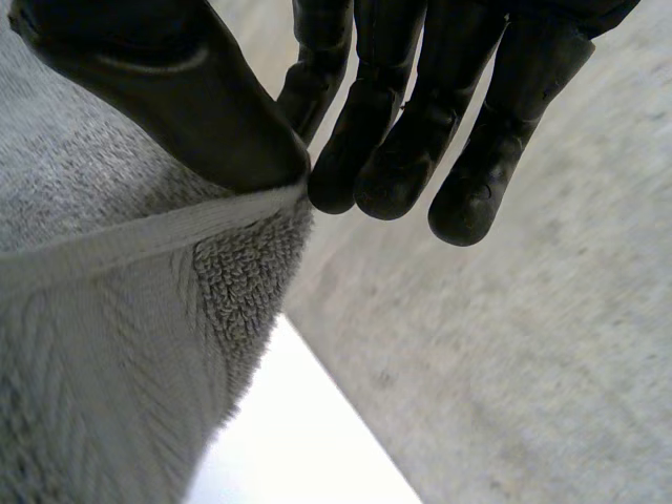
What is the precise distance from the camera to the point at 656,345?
0.49m

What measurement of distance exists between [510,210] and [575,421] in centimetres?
28.4

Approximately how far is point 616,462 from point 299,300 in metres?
0.49

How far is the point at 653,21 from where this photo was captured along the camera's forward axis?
1.647 feet

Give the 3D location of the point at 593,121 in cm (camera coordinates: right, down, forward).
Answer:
(33.6, -16.4, 52.6)

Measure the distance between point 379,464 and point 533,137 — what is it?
51.0 centimetres

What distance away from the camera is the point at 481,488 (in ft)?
1.87

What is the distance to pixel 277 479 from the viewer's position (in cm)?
46.2

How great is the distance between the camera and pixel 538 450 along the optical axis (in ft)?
1.77

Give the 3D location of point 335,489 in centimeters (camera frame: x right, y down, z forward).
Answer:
(0.4, 29.6, 50.4)

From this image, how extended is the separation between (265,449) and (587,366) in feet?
1.35

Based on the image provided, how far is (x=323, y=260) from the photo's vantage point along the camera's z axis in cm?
69.3

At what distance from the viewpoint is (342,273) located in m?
0.68

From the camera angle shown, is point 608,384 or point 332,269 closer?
point 608,384

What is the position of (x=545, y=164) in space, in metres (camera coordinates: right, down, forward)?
(0.285, -0.113, 0.549)

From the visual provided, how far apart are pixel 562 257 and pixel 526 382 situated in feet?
0.57

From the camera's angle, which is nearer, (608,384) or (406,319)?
(608,384)

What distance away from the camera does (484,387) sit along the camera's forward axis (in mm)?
572

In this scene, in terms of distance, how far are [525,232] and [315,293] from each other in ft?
1.10

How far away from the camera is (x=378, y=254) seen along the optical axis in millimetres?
651
